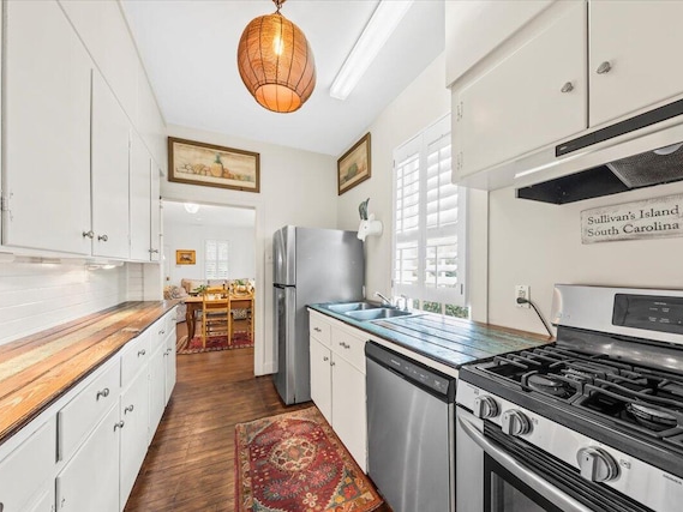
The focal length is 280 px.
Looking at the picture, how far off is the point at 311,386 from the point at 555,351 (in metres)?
2.01

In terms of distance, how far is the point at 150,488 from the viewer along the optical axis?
165cm

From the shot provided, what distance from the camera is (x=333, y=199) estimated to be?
12.3ft

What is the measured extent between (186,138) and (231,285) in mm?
4083

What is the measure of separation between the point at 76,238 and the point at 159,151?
1.80 m

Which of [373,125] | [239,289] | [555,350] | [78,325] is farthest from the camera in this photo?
[239,289]

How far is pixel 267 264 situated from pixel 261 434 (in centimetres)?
177

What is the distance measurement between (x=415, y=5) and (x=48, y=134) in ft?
6.03

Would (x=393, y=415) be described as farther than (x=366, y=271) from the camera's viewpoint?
No

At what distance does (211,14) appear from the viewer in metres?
1.71

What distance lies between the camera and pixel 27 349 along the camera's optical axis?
1295mm

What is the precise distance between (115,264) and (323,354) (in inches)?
67.2

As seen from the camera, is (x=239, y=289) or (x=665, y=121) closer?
(x=665, y=121)

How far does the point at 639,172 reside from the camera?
93 centimetres

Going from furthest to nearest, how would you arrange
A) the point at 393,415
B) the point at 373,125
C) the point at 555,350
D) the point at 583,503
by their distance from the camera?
the point at 373,125, the point at 393,415, the point at 555,350, the point at 583,503

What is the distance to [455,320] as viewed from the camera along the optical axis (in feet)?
5.80

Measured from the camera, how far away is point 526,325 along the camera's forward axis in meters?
1.42

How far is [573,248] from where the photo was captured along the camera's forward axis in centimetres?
123

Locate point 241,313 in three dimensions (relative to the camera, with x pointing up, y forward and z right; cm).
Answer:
(-122, 609, -208)

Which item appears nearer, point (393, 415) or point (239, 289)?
point (393, 415)

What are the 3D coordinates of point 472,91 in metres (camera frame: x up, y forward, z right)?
(0.74, 1.27, 0.60)

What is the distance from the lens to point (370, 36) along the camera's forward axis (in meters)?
1.79

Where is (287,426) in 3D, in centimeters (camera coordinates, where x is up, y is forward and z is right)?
(-134, 225, -42)
